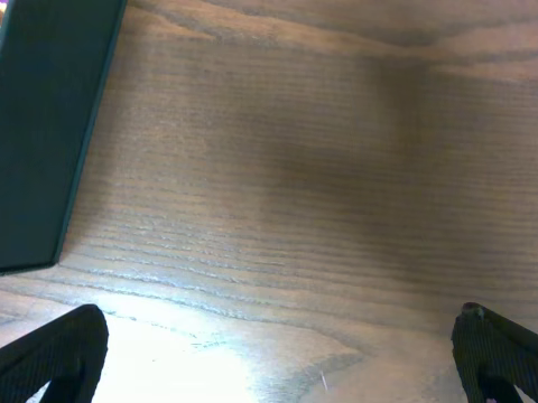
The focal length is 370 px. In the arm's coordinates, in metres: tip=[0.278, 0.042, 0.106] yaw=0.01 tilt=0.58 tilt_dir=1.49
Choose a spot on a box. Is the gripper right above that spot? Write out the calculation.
Box: pixel (5, 223)
Where the gripper would land: (262, 289)
Offset right in the picture ≈ -0.111 m
Offset up in the picture ≈ 0.032 m
Picture right, in the arm's axes = (cos(yaw), sin(yaw)) = (cos(0.01), sin(0.01)) = (1.000, 0.010)
Picture up, in the arm's axes = (-sin(yaw), cos(yaw)) = (-0.010, 1.000)
Move = offset right × picture right + offset up × picture up = -0.111 × (1.000, 0.010) + 0.032 × (-0.010, 1.000) = (-0.111, 0.031) m
Goal = tip + move = (0.278, 0.042) + (-0.111, 0.031) = (0.167, 0.073) m
Length of the move = √((-0.111)² + 0.031²) = 0.115 m
Lined up (within 0.02 m)? 0.115 ≥ 0.02, so no
